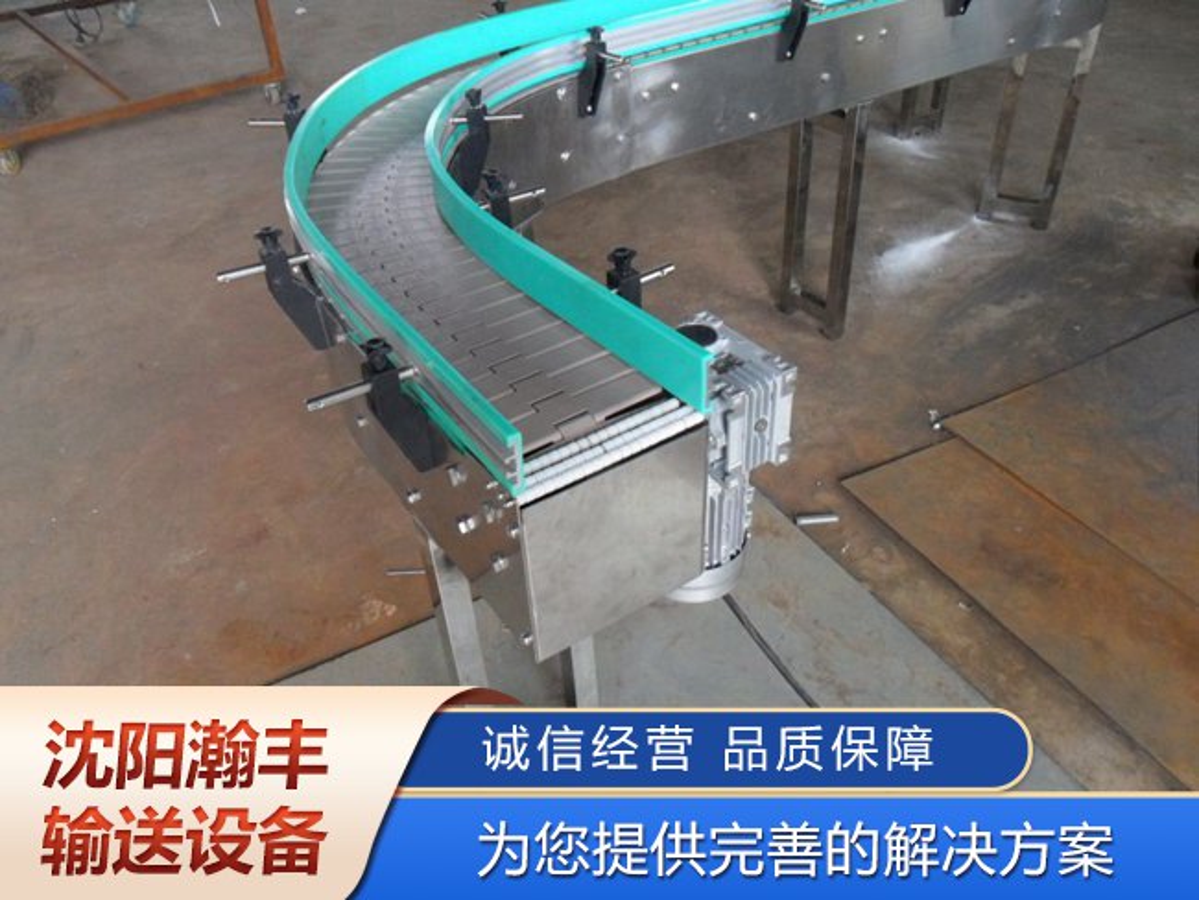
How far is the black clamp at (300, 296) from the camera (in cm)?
103.2
